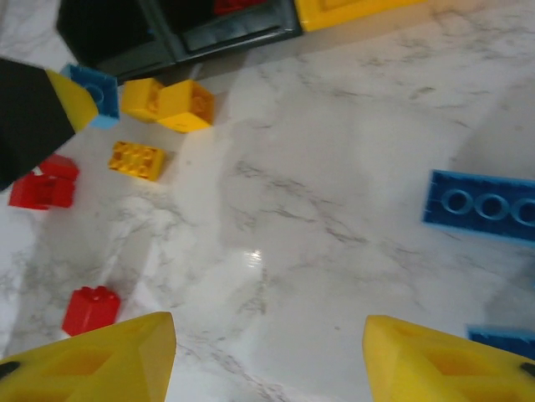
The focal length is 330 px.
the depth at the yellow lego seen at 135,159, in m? 0.316 m.
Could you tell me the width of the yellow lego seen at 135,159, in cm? 3.0 cm.
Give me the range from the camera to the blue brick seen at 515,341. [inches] 6.2 in.
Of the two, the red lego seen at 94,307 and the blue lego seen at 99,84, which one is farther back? The red lego.
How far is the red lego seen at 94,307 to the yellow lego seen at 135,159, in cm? 14.1 cm.
